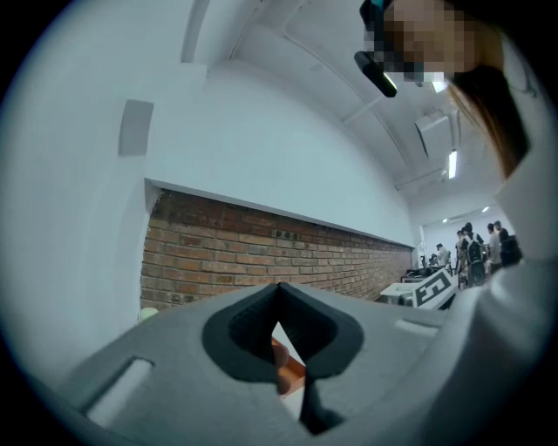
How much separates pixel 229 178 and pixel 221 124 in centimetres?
36.9

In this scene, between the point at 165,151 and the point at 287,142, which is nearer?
the point at 165,151

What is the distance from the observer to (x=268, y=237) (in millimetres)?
807

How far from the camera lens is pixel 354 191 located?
1.252 meters

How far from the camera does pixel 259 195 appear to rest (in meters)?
0.666

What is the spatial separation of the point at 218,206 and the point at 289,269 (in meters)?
0.588

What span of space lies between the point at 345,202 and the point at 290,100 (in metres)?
1.180

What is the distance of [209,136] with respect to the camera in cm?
57.8

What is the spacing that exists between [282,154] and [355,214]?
867 millimetres

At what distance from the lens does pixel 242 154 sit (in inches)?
26.06

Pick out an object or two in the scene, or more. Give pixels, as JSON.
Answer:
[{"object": "box", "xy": [286, 365]}]

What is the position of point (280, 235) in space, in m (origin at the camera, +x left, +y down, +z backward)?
(-0.008, 0.094, -0.854)

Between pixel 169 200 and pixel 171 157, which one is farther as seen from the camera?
pixel 169 200

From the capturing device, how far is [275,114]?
0.882 meters

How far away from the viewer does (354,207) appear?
117.0 centimetres

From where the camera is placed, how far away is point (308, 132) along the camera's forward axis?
1.051 metres

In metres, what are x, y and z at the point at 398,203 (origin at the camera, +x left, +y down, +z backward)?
(-3.070, -0.460, -2.666)

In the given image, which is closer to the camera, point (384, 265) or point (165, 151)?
point (165, 151)
